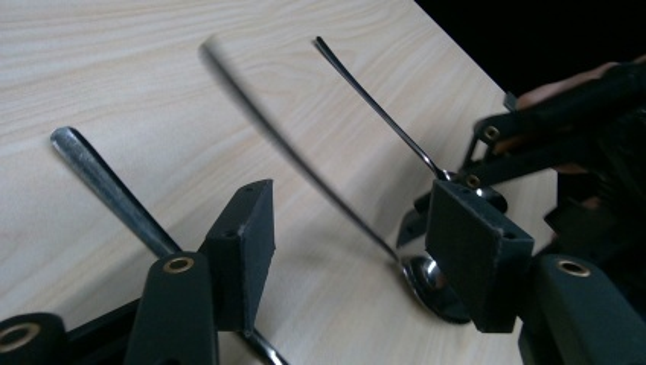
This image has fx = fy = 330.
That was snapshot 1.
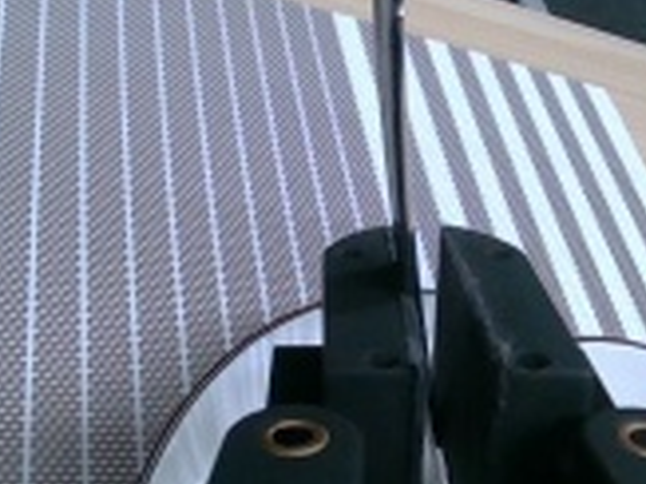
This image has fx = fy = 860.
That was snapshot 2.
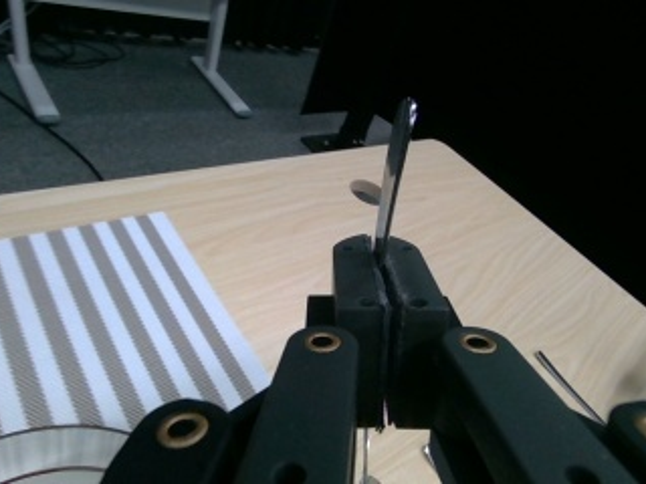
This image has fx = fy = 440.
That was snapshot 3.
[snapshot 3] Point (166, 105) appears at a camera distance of 1.80 m.
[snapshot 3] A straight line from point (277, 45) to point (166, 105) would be 1.09 m long.
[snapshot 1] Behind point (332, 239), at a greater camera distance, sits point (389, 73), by 0.12 m.
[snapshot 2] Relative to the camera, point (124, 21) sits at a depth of 0.30 m.
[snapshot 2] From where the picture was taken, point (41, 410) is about 0.20 m away.
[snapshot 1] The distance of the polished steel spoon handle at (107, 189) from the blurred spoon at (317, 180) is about 0.10 m.
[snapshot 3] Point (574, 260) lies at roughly 0.58 m from the camera.
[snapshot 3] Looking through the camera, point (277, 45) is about 2.62 m away.
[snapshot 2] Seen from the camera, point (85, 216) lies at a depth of 0.24 m.
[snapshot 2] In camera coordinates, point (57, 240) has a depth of 0.23 m.
